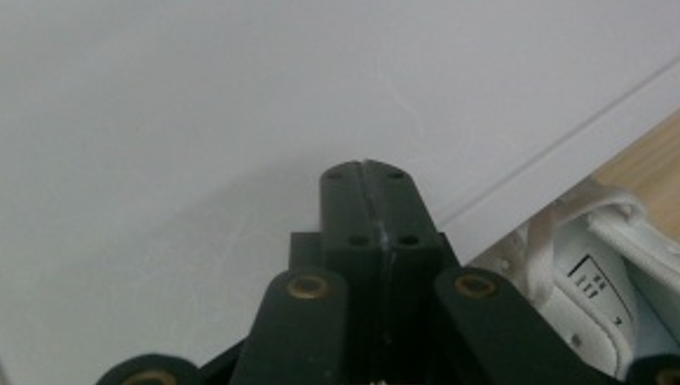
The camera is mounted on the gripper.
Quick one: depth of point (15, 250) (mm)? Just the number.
106
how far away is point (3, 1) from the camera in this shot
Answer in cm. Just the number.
12
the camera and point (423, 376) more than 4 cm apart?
Yep
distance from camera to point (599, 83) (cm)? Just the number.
13
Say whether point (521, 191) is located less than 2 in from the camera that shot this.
Nope
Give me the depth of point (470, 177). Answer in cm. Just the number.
12
